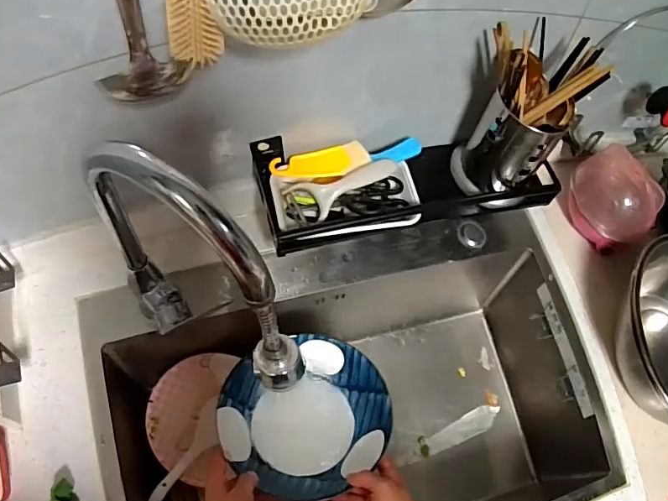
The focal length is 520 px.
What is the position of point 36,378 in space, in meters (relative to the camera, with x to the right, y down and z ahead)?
(-0.391, 0.156, 0.584)

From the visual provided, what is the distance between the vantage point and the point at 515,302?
2.714ft

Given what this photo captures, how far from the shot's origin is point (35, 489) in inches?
20.03

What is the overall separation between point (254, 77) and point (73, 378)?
43.7 centimetres

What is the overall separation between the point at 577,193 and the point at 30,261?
2.757 feet

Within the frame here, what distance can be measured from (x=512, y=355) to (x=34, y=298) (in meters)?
0.810

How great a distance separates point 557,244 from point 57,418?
2.514 ft

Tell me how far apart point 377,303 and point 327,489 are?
0.358m

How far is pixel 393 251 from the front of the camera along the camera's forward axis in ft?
2.373

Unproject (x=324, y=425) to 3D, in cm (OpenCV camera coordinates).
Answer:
(-1.0, 21.1, 60.4)

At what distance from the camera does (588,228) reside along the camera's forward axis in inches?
29.67

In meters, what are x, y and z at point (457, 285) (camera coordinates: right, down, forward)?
(0.222, 0.059, 0.914)

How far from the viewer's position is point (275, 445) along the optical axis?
58.4 cm

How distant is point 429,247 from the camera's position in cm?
73.1

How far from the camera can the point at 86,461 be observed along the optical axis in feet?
1.780

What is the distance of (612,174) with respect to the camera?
74.5 cm

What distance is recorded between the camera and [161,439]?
2.269 feet

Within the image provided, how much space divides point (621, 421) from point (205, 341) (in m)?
0.646
